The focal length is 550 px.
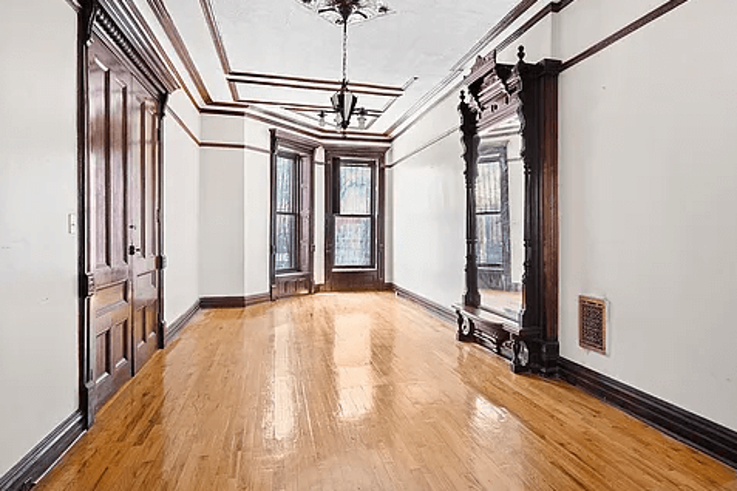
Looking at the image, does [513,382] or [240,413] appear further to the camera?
[513,382]

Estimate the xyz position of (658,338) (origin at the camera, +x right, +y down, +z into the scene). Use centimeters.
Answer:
(170, 55, 311)

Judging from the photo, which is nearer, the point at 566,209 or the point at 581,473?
the point at 581,473

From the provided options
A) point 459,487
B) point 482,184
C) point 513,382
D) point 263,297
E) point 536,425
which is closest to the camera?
point 459,487

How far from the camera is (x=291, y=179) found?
31.6ft

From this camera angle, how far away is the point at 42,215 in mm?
2706

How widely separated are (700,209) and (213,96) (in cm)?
657

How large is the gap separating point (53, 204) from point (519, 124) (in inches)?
134

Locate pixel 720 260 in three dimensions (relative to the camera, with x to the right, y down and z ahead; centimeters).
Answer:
(177, 7, 266)

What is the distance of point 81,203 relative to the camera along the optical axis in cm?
322

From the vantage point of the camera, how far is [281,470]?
2552 millimetres

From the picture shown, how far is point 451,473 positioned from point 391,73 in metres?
5.22

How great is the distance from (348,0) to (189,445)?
3.68 metres

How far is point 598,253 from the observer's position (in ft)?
12.3

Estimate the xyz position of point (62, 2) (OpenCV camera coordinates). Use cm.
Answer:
(-160, -127, 300)

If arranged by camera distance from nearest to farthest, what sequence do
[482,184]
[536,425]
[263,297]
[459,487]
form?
[459,487] < [536,425] < [482,184] < [263,297]

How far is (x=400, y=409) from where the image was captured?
11.2 feet

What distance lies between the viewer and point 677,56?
3.00 m

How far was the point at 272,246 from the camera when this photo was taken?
29.0 ft

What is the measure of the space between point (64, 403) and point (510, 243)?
353 centimetres

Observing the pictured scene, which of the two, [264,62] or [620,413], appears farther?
[264,62]

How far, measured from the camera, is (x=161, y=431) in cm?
309

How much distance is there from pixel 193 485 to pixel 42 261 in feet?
4.22
